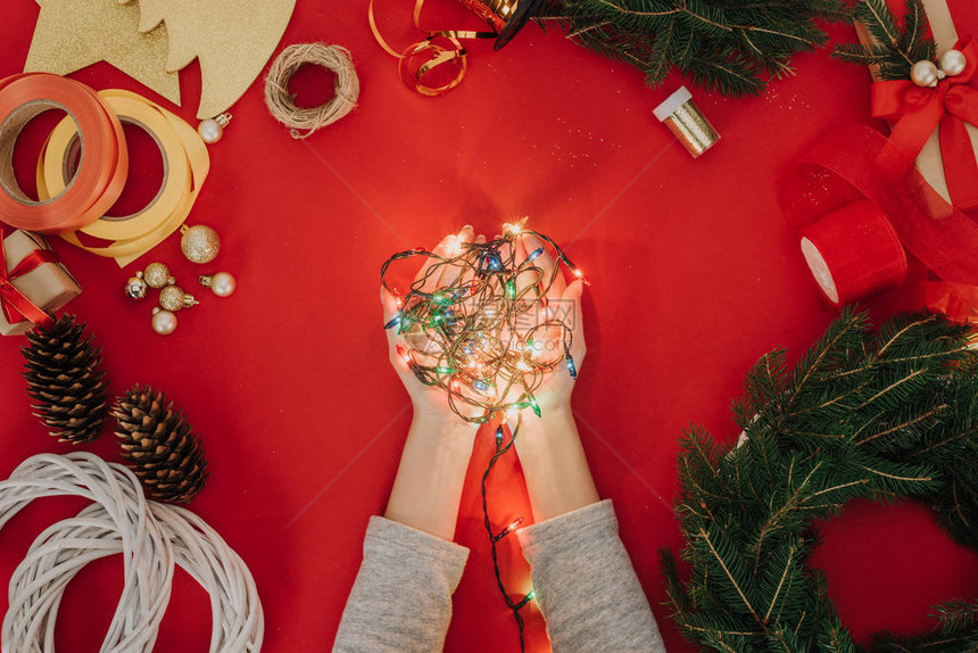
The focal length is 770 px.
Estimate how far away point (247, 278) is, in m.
0.659
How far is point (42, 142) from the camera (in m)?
0.647
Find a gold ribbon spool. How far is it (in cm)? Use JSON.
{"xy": [165, 200], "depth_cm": 63.8}
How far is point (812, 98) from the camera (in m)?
0.658
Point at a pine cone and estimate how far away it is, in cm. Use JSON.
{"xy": [66, 380], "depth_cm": 59.8}
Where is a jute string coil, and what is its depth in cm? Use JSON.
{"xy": [288, 99], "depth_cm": 65.0}
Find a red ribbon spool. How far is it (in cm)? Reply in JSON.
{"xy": [851, 261], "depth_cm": 60.4}
